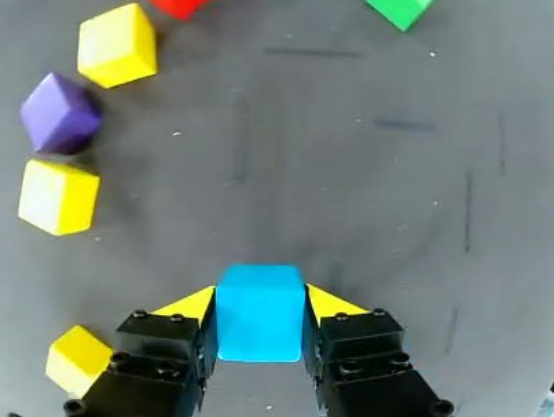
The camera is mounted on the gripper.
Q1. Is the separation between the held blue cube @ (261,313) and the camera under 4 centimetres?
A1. no

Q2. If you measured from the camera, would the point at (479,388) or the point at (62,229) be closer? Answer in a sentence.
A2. Between the point at (479,388) and the point at (62,229), the lens is nearest to the point at (62,229).

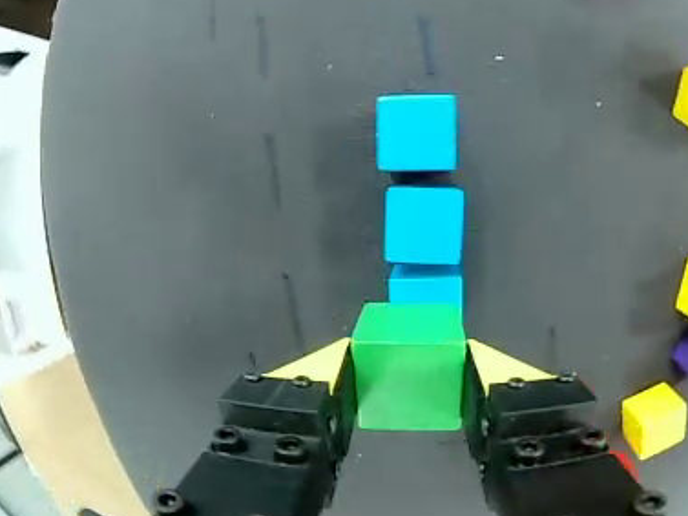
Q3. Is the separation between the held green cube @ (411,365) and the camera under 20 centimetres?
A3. yes

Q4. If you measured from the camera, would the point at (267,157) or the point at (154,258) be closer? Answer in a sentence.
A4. Between the point at (267,157) and the point at (154,258), the lens is nearest to the point at (267,157).

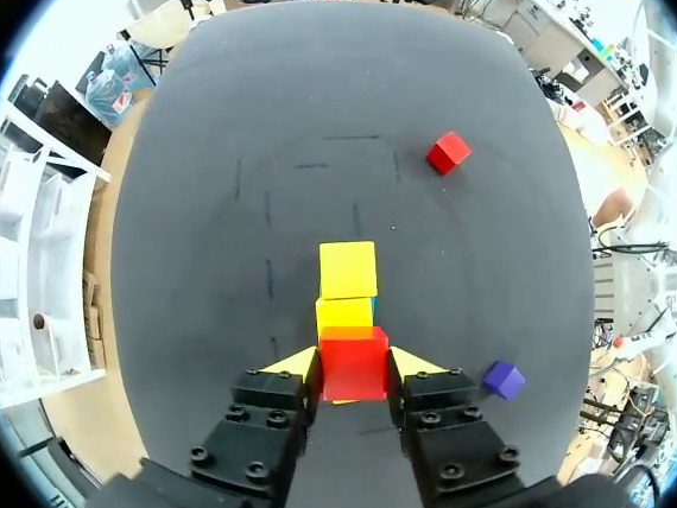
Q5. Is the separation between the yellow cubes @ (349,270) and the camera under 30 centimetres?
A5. yes

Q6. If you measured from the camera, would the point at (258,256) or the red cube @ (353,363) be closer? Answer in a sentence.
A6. Between the point at (258,256) and the red cube @ (353,363), the lens is nearest to the red cube @ (353,363).

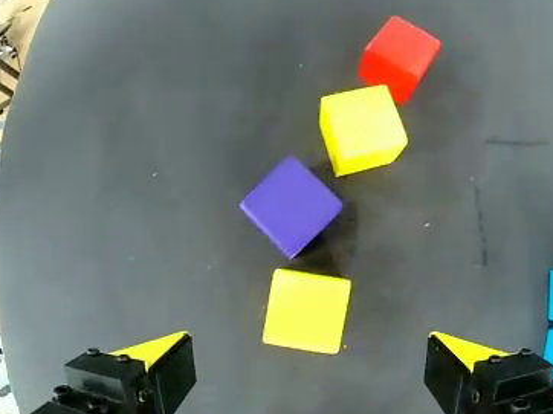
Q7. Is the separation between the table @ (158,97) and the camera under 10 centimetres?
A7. no

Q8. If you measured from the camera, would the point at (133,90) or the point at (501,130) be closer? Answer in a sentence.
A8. Between the point at (133,90) and the point at (501,130), the lens is nearest to the point at (501,130).

